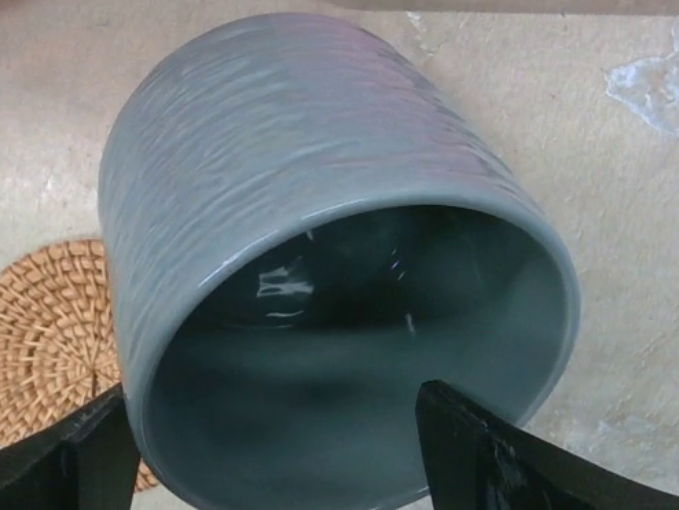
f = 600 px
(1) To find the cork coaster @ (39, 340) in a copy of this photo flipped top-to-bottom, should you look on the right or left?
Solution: left
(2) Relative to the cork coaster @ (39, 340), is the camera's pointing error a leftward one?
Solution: no
